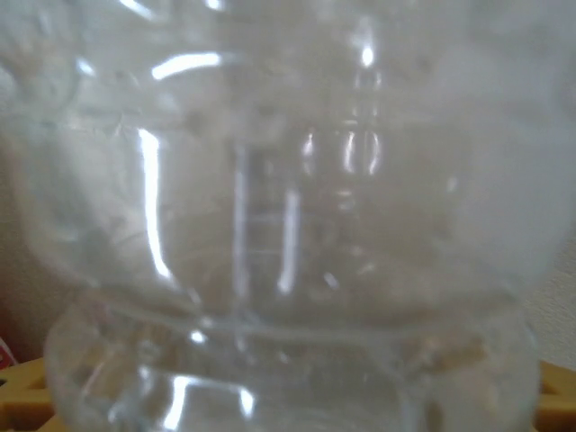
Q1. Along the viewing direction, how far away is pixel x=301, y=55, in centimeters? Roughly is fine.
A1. 8 centimeters

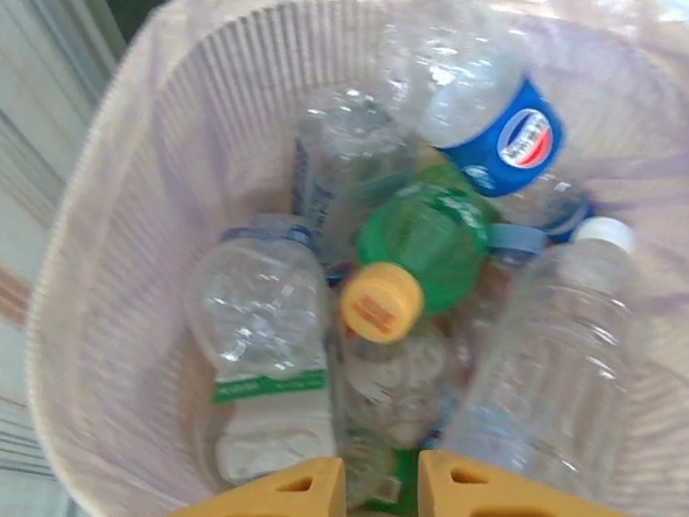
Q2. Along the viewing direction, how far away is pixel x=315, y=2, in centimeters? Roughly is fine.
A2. 24 centimeters

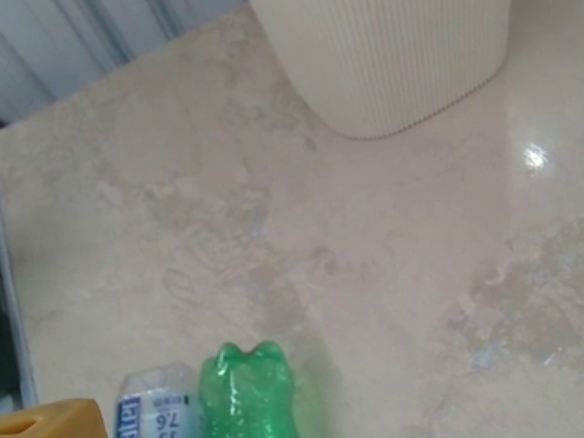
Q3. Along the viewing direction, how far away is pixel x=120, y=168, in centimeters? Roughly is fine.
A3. 62 centimeters

